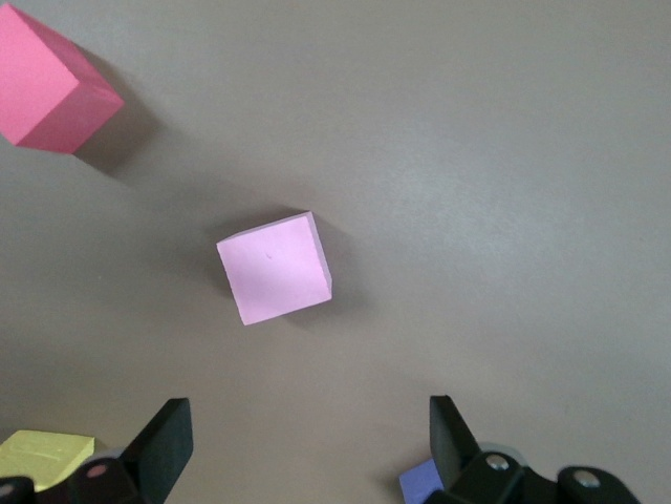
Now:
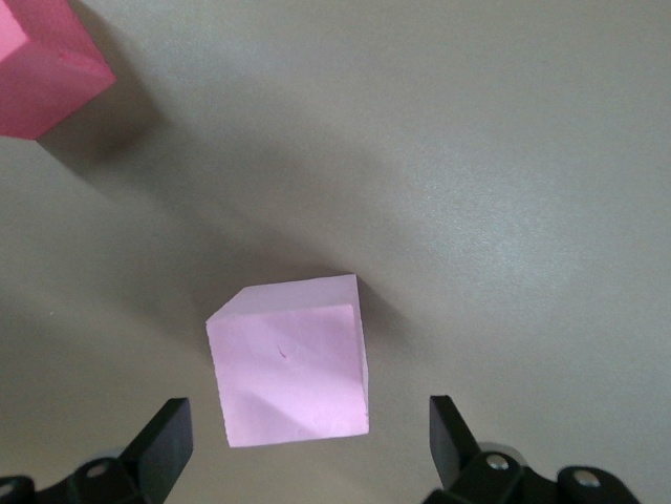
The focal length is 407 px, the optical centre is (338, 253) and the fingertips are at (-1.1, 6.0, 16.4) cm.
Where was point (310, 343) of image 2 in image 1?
[285, 246]
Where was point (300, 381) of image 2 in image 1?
[281, 271]
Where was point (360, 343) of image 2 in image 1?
[317, 242]
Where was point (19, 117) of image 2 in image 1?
[65, 137]
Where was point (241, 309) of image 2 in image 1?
[238, 234]
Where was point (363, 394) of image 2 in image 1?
[323, 273]
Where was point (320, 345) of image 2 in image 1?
[291, 246]
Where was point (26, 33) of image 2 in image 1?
[77, 78]
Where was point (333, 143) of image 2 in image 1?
[281, 123]
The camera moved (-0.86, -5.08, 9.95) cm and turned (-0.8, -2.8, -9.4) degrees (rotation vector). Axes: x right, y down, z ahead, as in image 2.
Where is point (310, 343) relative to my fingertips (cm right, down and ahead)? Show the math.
In image 1: (285, 246)
Lens distortion: small
Corrected for the turn = (285, 246) rotated by (0.8, 2.8, 9.4) degrees = (307, 233)
Disparity in y = 233 - 343 = -110 px
Pixels from centre = 233 - 253 = -20 px
Depth = (focal length × move down - pixels from centre × move ahead) / disparity = (407 × (-5.08) - (-20) × 9.95) / (-110) = (-2067.56 - (-199)) / (-110) = -1868.56 / (-110) = 17.0 cm
Right of the camera = (x - centre x) × depth / focal length = (310 - 338) × 17.0 / 407 = -1.2 cm
Down from the camera = (y - centre y) × depth / focal length = (343 - 253) × 17.0 / 407 = 3.8 cm
Offset = (right, down, depth) - fingertips = (-1.2, 3.8, 17.0) - (-1.1, 6.0, 16.4) = (-0.1, -2.2, 0.6) cm
Between the fingers? no
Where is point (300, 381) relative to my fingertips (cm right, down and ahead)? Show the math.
In image 1: (281, 271)
Lens distortion: small
Corrected for the turn = (281, 271) rotated by (0.8, 2.8, 9.4) degrees = (299, 257)
Disparity in y = 257 - 381 = -124 px
Pixels from centre = 257 - 253 = 4 px
Depth = (focal length × move down - pixels from centre × move ahead) / disparity = (407 × (-5.08) - 4 × 9.95) / (-124) = (-2067.56 - 39.8) / (-124) = -2107.36 / (-124) = 17.0 cm
Right of the camera = (x - centre x) × depth / focal length = (300 - 338) × 17.0 / 407 = -1.6 cm
Down from the camera = (y - centre y) × depth / focal length = (381 - 253) × 17.0 / 407 = 5.3 cm
Offset = (right, down, depth) - fingertips = (-1.6, 5.3, 17.0) - (-1.1, 6.0, 16.4) = (-0.5, -0.7, 0.6) cm
Between the fingers? maybe
